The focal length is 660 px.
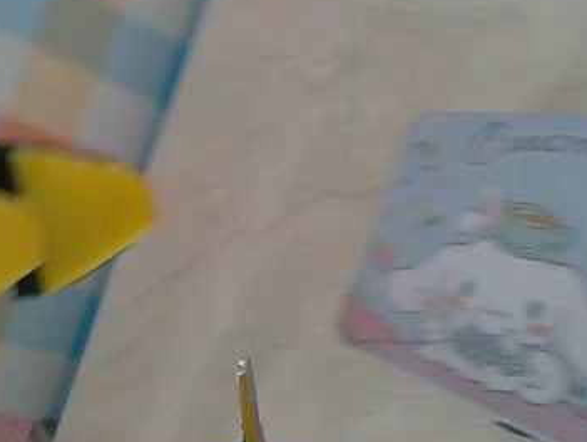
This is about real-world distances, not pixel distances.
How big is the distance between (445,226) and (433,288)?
30 mm

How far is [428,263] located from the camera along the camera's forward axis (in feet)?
1.045

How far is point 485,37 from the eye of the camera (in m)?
0.439

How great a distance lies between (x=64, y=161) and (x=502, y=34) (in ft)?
0.992

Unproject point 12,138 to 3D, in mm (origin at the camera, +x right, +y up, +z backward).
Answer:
(-331, 98, -756)

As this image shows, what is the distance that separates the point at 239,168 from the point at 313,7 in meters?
0.162

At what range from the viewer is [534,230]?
0.281 metres

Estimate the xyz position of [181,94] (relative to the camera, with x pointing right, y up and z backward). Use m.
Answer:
(-0.133, 0.148, -0.773)

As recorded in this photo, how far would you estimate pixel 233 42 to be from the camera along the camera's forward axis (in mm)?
714

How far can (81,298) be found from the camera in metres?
0.831

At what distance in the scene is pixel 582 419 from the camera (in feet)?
0.793

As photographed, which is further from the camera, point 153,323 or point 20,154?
point 153,323

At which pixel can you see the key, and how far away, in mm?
(251, 421), 90 mm

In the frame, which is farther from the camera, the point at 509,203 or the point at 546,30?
the point at 546,30

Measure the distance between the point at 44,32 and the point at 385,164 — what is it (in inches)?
19.54

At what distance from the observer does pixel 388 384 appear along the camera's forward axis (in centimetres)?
40.8

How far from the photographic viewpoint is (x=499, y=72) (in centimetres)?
42.1

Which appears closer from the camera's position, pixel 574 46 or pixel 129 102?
pixel 574 46
